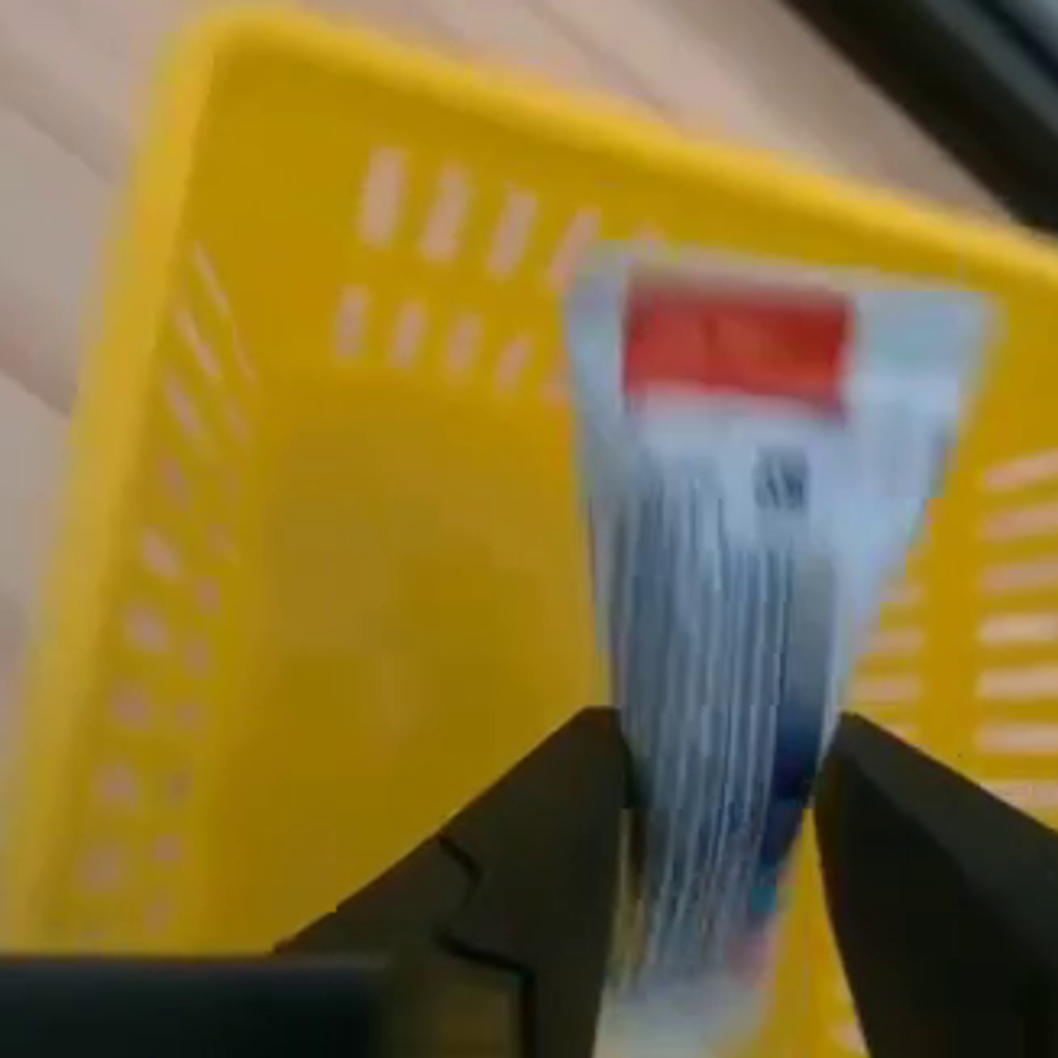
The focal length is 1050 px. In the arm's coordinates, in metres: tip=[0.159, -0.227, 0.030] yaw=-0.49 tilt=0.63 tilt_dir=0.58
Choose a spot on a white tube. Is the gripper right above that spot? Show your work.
White tube: at (723, 596)
Going straight down, the gripper lands at: (739, 744)
Offset right in the picture ≈ -0.011 m
Offset up in the picture ≈ 0.012 m
Picture right, in the arm's axes = (cos(yaw), sin(yaw)) = (cos(-0.49), sin(-0.49)) = (0.882, -0.471)
Picture up, in the arm's axes = (-sin(yaw), cos(yaw)) = (0.471, 0.882)
Move = offset right × picture right + offset up × picture up = -0.011 × (0.882, -0.471) + 0.012 × (0.471, 0.882) = (-0.004, 0.016) m
New position = tip + move = (0.159, -0.227) + (-0.004, 0.016) = (0.155, -0.211) m
Length of the move = √((-0.004)² + 0.016²) = 0.016 m
Lined up (within 0.02 m)? 0.016 < 0.02, so yes
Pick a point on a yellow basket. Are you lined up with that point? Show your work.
Yellow basket: at (260, 629)
Going straight down, the gripper lands at: (739, 744)
Offset right in the picture ≈ -0.049 m
Offset up in the picture ≈ 0.015 m
Picture right, in the arm's axes = (cos(yaw), sin(yaw)) = (cos(-0.49), sin(-0.49)) = (0.882, -0.471)
Picture up, in the arm's axes = (-sin(yaw), cos(yaw)) = (0.471, 0.882)
Move = offset right × picture right + offset up × picture up = -0.049 × (0.882, -0.471) + 0.015 × (0.471, 0.882) = (-0.036, 0.036) m
New position = tip + move = (0.159, -0.227) + (-0.036, 0.036) = (0.123, -0.191) m
Length of the move = √((-0.036)² + 0.036²) = 0.051 m
Lined up (within 0.02 m)? 0.051 ≥ 0.02, so no
